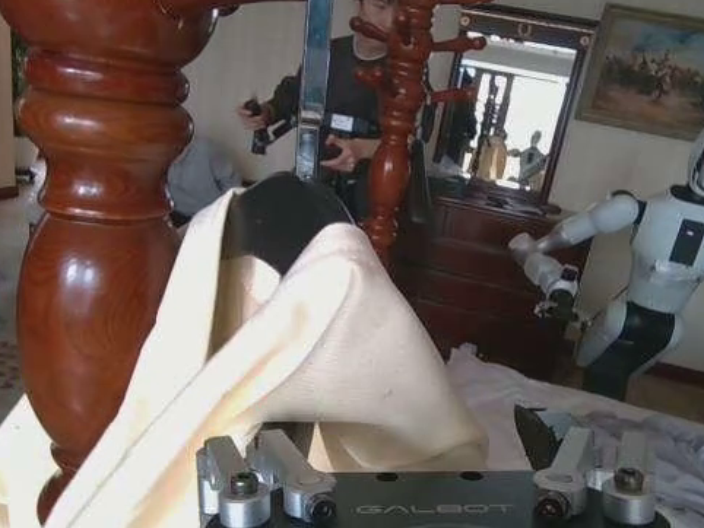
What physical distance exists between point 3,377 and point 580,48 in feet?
10.394

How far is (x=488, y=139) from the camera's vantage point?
3.316m

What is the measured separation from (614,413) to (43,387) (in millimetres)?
1515

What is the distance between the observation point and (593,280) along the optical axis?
3399 mm

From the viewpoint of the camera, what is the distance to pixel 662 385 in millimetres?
3294

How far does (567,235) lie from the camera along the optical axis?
192.5 centimetres

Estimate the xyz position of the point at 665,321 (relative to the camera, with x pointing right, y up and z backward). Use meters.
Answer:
(1.067, -0.196, -1.886)

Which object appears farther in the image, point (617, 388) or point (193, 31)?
point (617, 388)

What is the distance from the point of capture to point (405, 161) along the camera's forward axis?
1.167 metres

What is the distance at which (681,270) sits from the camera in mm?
1746

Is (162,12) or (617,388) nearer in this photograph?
(162,12)

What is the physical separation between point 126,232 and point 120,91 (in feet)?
0.206

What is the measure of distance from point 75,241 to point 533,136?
3.283 meters

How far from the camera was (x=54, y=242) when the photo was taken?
0.268 metres

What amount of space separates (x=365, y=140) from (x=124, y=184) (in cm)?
168.1

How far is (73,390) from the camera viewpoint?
0.274m

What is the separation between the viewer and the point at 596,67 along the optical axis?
3.103 m

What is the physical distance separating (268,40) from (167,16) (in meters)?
3.536

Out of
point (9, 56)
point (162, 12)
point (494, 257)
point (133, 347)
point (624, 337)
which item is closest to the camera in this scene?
point (162, 12)

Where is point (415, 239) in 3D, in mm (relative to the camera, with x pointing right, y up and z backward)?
(346, 128, -3109)

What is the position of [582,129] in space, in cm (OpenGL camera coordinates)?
(129.9, 76.2, -320.5)

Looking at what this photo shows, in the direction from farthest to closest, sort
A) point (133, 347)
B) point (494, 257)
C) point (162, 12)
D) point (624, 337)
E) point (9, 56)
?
point (9, 56)
point (494, 257)
point (624, 337)
point (133, 347)
point (162, 12)
